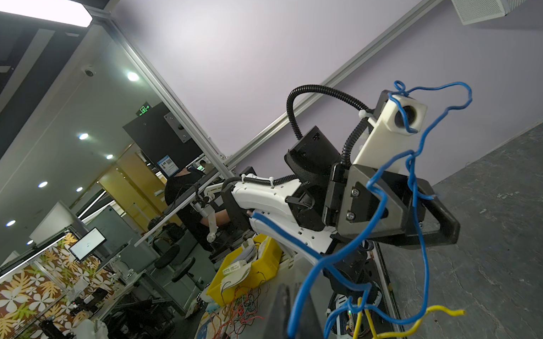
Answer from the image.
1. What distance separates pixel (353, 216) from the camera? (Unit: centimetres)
22.3 centimetres.
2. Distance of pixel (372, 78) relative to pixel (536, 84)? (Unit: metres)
0.406 metres.
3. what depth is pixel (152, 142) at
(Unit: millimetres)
919 millimetres.
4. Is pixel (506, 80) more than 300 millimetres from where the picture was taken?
Yes.
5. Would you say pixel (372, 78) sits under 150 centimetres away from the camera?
Yes.
